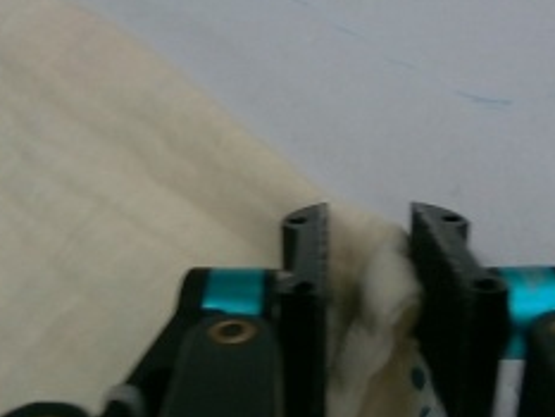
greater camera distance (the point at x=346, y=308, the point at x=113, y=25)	The point at x=113, y=25.
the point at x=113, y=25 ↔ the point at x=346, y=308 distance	11.3 cm.
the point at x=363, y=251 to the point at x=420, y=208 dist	1.3 cm.
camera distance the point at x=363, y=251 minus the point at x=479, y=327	2.7 cm.
